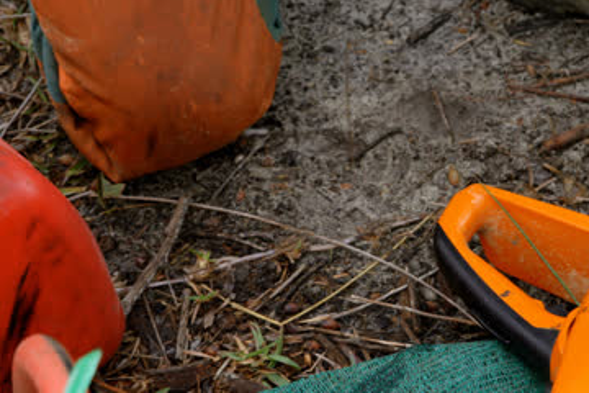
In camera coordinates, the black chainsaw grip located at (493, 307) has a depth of 63.2 centimetres.
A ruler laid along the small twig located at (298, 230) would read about 31.8 centimetres.
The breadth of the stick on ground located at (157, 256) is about 1.0 centimetres.
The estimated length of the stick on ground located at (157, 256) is 10.6 centimetres.
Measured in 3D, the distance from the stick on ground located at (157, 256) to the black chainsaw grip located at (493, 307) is 27.3 centimetres.
